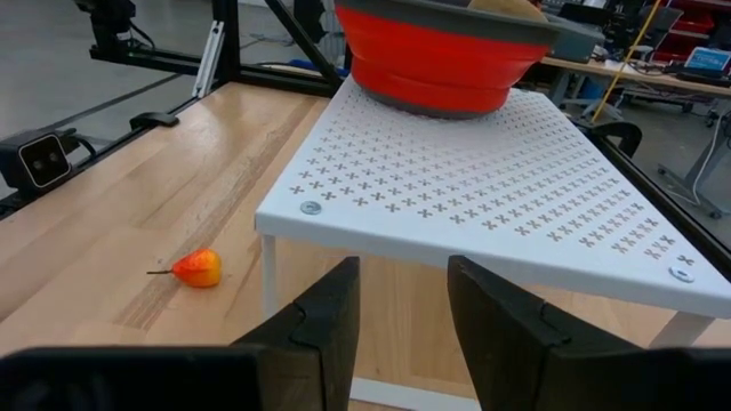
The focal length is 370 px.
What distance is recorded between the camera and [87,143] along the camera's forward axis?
434mm

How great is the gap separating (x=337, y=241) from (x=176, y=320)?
173 millimetres

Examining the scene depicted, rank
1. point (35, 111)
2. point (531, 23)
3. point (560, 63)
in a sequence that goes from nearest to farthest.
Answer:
point (531, 23) → point (560, 63) → point (35, 111)

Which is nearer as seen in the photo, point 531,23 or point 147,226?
point 531,23

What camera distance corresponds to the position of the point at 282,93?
0.704 metres

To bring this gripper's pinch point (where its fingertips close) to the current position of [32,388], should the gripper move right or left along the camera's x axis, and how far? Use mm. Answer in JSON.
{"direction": "left", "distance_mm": 44}

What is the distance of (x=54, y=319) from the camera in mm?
254

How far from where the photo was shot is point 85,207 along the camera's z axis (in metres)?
0.356

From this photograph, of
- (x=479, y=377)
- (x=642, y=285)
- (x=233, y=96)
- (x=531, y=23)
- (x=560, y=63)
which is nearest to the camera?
(x=479, y=377)

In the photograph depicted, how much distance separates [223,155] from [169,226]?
152 mm

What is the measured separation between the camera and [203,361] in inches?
1.39

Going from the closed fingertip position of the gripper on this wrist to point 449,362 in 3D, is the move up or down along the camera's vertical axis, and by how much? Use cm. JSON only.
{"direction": "down", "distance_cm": 9.0}

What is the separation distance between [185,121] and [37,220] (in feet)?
0.840

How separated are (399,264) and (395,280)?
2.1 centimetres

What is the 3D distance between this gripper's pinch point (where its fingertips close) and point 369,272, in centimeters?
22.4

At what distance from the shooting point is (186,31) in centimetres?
352.8

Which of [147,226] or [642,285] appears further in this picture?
[147,226]

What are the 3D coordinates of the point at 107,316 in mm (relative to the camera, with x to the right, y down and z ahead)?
(-184, 76, 261)

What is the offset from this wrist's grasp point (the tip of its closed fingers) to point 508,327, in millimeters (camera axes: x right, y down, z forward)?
(16, 4, -40)

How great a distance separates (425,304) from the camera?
1.007ft

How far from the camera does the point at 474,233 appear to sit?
16.9 centimetres

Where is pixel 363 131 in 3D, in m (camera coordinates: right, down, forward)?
(-0.003, -0.052, 0.250)

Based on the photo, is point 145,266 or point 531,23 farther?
point 145,266

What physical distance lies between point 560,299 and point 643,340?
0.221 feet

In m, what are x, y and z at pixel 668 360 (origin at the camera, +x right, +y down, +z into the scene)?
(0.030, 0.015, 0.037)

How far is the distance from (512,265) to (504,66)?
15.7 centimetres

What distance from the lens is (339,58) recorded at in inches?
108.83
